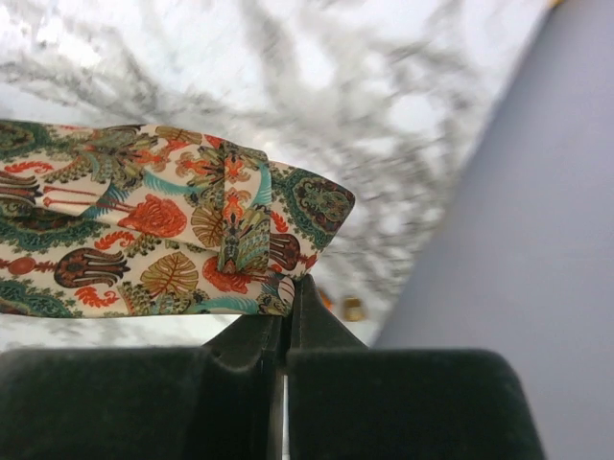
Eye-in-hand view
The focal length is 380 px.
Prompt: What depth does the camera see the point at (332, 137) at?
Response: 12.7 inches.

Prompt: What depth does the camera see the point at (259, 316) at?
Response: 3.9 inches.

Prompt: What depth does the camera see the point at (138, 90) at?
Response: 10.7 inches.

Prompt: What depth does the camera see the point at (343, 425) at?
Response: 1.2 inches.

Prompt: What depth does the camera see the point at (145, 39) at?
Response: 10.5 inches.

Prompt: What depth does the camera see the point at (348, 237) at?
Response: 13.8 inches.

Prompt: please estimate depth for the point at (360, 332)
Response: The depth is 14.8 inches.

